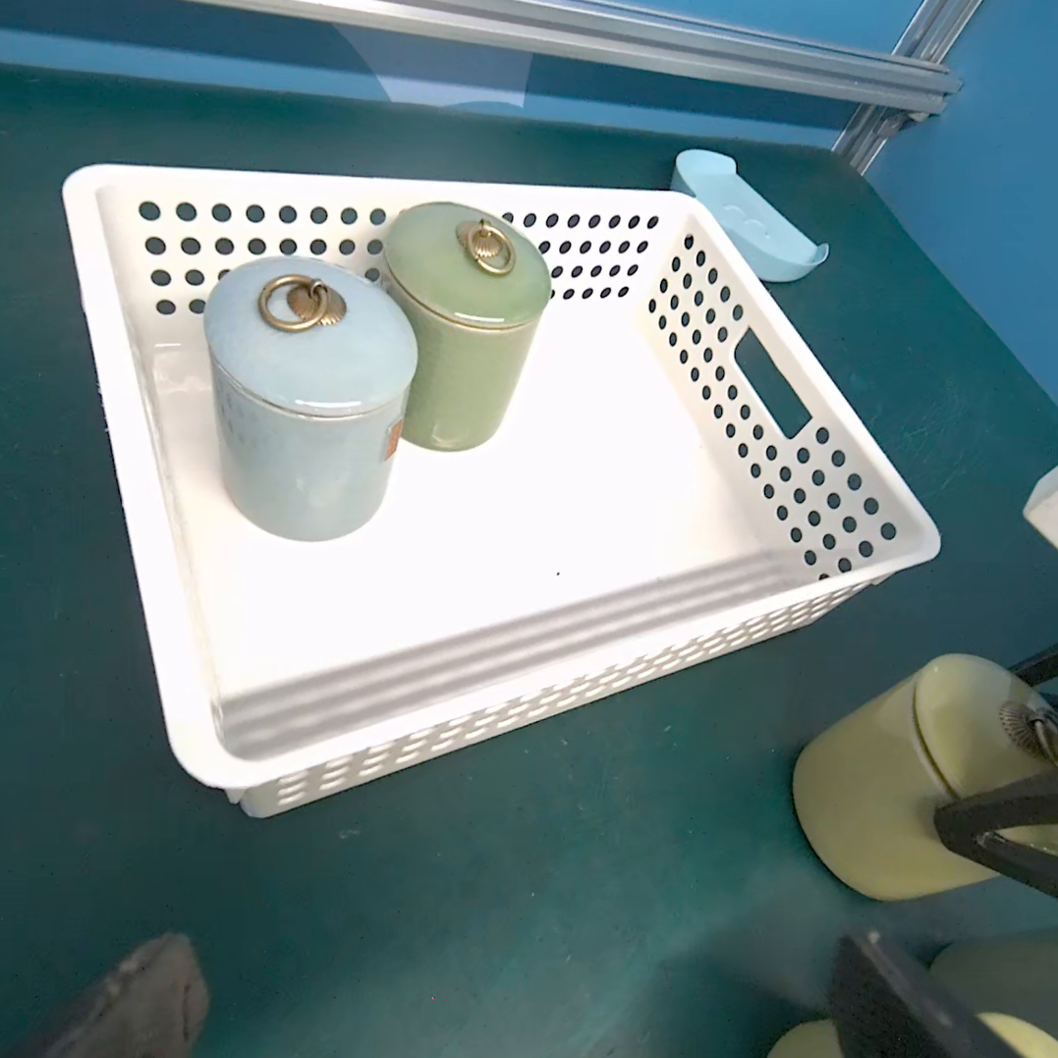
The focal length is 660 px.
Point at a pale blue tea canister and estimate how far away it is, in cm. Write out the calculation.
Pixel: (310, 336)
Edges: (216, 409), (409, 386)
Size in the image = √((409 − 216)² + (409 − 386)²) = 194 px
Actual size ≈ 7.3 cm
Distance = focal length × actual size ÷ size in the image = 660 × 7.3 ÷ 194 = 24.8 cm
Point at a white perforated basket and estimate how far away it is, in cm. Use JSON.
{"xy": [644, 532], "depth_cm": 36.2}
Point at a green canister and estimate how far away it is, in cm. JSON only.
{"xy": [468, 279], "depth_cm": 28.5}
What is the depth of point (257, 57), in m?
0.448
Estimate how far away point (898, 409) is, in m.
0.497
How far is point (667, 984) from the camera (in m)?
0.259
